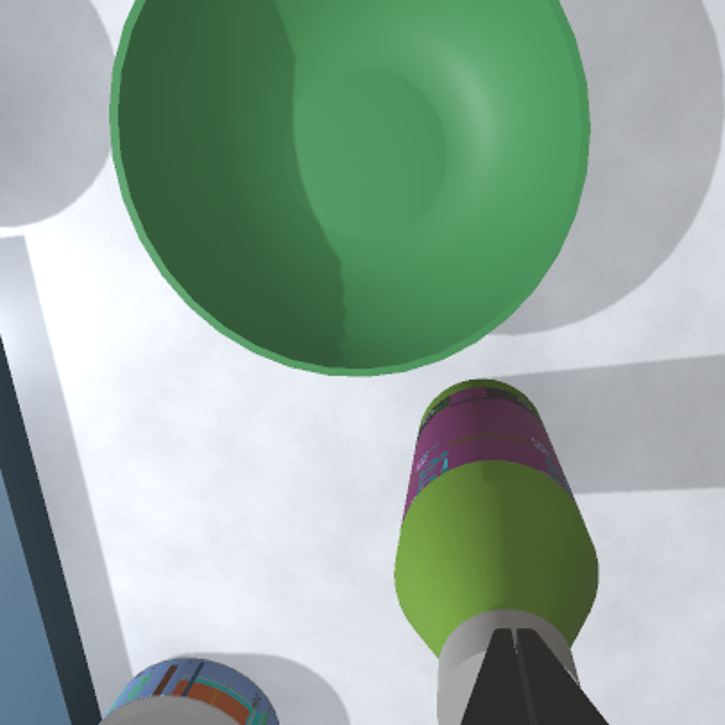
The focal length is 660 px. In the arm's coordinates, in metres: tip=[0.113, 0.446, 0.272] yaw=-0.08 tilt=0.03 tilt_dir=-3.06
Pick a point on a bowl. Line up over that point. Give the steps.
Bowl: at (349, 145)
Where the gripper would land: (475, 352)
Offset right in the image ~ -0.050 m
Offset up in the image ~ 0.085 m
Image right, in the arm's axes = (cos(yaw), sin(yaw)) = (cos(-0.08), sin(-0.08)) = (0.997, -0.080)
Image up, in the arm's axes = (-sin(yaw), cos(yaw)) = (0.080, 0.997)
Move = offset right * image right + offset up * image up = -0.050 * (0.997, -0.080) + 0.085 * (0.080, 0.997) = (-0.043, 0.089) m
Goal = tip + move = (0.113, 0.446) + (-0.043, 0.089) = (0.070, 0.535) m
Length of the move = sqrt((-0.043)**2 + 0.089**2) = 0.099 m
Already lined up (within 0.02 m)? 0.099 >= 0.02, so no
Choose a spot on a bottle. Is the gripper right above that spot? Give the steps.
Bottle: at (489, 537)
Where the gripper would land: (475, 352)
Offset right in the image ~ 0.000 m
Offset up in the image ~ -0.020 m
Image right, in the arm's axes = (cos(yaw), sin(yaw)) = (cos(-0.08), sin(-0.08)) = (0.997, -0.080)
Image up, in the arm's axes = (-sin(yaw), cos(yaw)) = (0.080, 0.997)
Move = offset right * image right + offset up * image up = 0.000 * (0.997, -0.080) + (-0.020) * (0.080, 0.997) = (-0.002, -0.020) m
Goal = tip + move = (0.113, 0.446) + (-0.002, -0.020) = (0.111, 0.426) m
Length of the move = sqrt((-0.002)**2 + (-0.020)**2) = 0.02010 m
Lined up (within 0.02 m)? 0.02010 >= 0.02, so no
